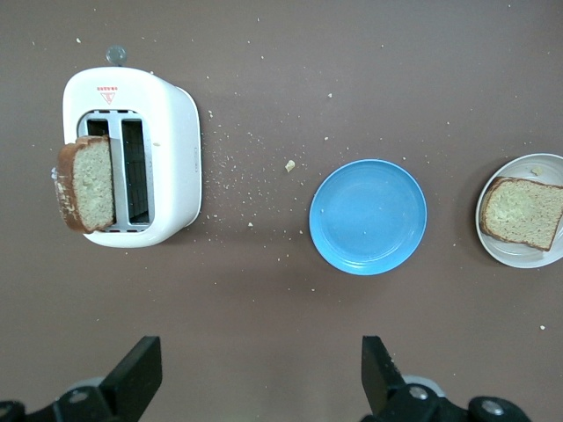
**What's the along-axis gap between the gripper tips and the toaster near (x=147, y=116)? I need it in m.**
I'd say 0.255 metres.

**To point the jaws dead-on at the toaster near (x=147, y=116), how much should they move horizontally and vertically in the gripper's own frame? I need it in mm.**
The gripper should go 154 millimetres to the left and 158 millimetres up.

